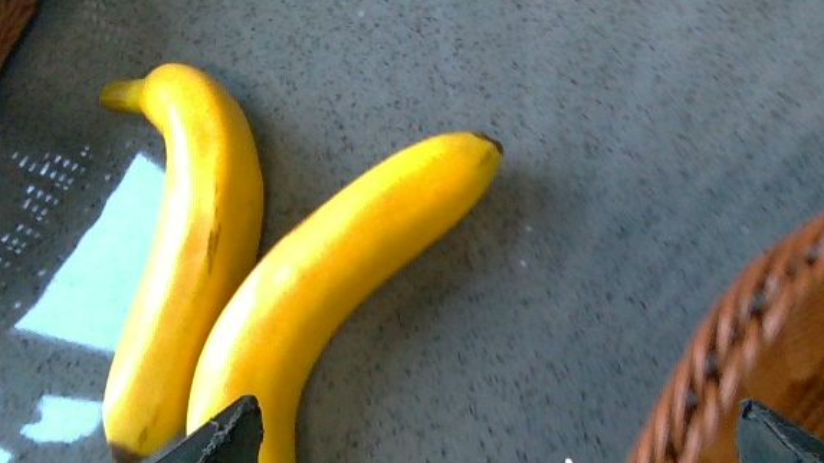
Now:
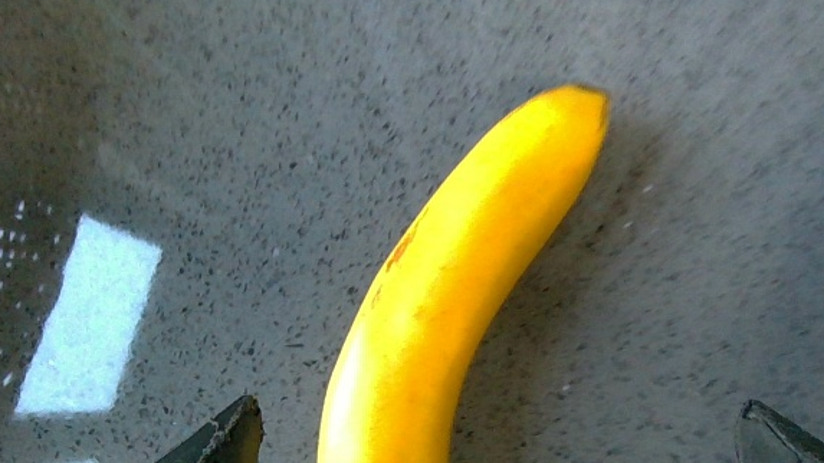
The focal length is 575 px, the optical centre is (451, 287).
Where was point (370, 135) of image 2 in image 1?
[330, 143]
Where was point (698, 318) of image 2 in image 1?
[535, 339]
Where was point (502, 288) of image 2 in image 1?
[370, 271]
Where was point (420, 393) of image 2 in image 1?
[281, 329]
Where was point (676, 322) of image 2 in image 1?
[516, 338]
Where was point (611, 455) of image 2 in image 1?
[433, 428]
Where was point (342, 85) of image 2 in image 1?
[322, 102]
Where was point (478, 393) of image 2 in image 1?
[347, 354]
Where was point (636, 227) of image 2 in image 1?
[508, 256]
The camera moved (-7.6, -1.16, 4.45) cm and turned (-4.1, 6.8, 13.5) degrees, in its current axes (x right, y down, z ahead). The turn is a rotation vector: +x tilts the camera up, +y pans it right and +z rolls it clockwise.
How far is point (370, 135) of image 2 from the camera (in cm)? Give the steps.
Same point in image 1: (330, 143)
Lens distortion: small
Corrected for the turn = (330, 143) rotated by (4.1, -6.8, -13.5) degrees = (216, 135)
Disparity in x = 216 − 370 = -154 px
Pixels from centre = 216 − 451 = -235 px
Depth = (focal length × move right − pixels from centre × move ahead) ÷ disparity = (575 × (-7.6) − (-235) × 4.45) ÷ (-154) = (-4370 − (-1045.75)) ÷ (-154) = -3324.25 ÷ (-154) = 21.6 cm
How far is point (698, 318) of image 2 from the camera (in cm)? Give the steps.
Same point in image 1: (535, 339)
Lens distortion: small
Corrected for the turn = (535, 339) rotated by (4.1, -6.8, -13.5) degrees = (471, 285)
Disparity in x = 471 − 698 = -227 px
Pixels from centre = 471 − 451 = 20 px
Depth = (focal length × move right − pixels from centre × move ahead) ÷ disparity = (575 × (-7.6) − 20 × 4.45) ÷ (-227) = (-4370 − 89) ÷ (-227) = -4459 ÷ (-227) = 19.6 cm
